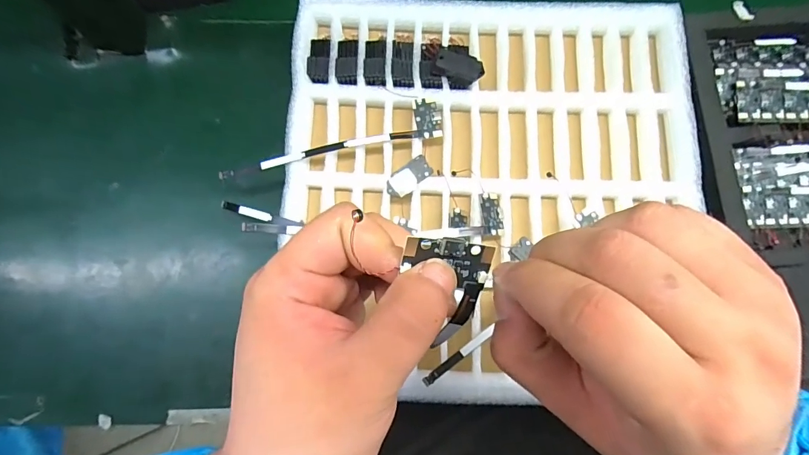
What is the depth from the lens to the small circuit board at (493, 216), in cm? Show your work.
Edges: (489, 193), (493, 235)
Real size parallel to the image plane ≈ 3.5 cm
Size in the image = √((493 - 489)² + (235 - 193)²) = 42 px
Focal length ≈ 410 px
Depth = focal length × real size / size in the image = 410 × 3.5 / 42 = 34.2 cm
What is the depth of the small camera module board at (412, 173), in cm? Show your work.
Edges: (388, 192), (427, 163)
Real size parallel to the image plane ≈ 4.1 cm
Size in the image = √((427 - 388)² + (192 - 163)²) = 49 px
Depth = focal length × real size / size in the image = 410 × 4.1 / 49 = 34.3 cm
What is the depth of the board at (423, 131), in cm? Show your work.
Edges: (218, 172), (442, 123)
Real size parallel to the image plane ≈ 19.2 cm
Size in the image = √((442 - 218)² + (172 - 123)²) = 229 px
Depth = focal length × real size / size in the image = 410 × 19.2 / 229 = 34.4 cm
